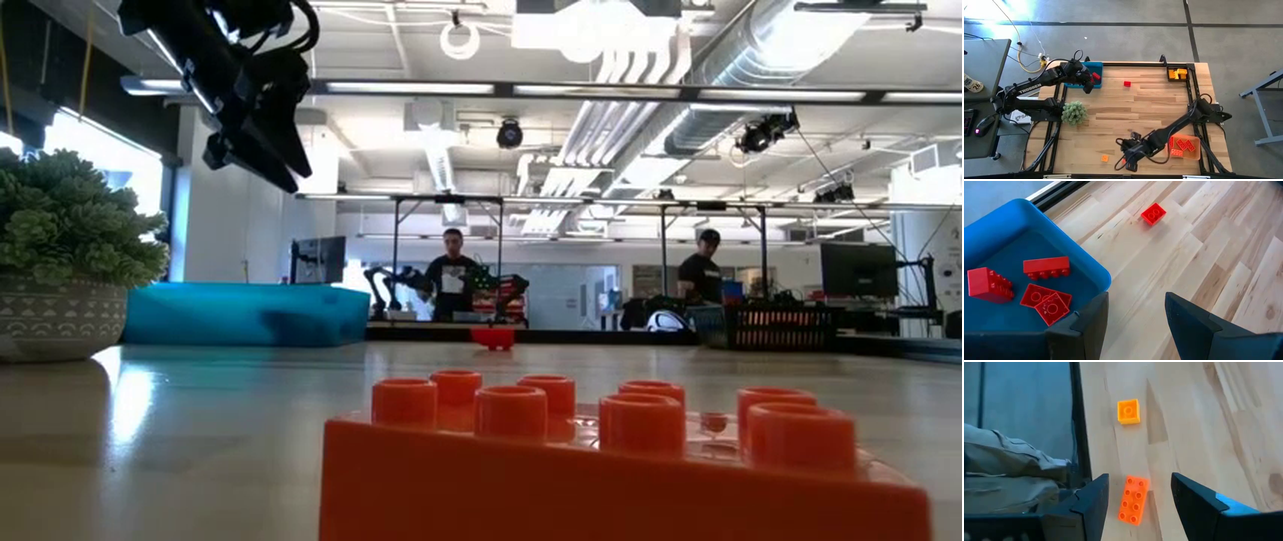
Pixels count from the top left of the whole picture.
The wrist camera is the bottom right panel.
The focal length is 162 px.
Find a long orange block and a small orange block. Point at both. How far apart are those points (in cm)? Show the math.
Long orange block: at (1133, 500), depth ≈ 21.8 cm
Small orange block: at (1128, 411), depth ≈ 24.5 cm
Offset across the image ≈ 12.6 cm
Depth offset = 24.5 - 21.8 = 2.7 cm
Straight-line distance = √(offset across the image² + depth offset²) = √(12.6² + 2.7²) = 12.9 cm
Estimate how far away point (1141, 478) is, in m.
0.223
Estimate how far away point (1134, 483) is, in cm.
22.3
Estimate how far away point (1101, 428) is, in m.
0.273
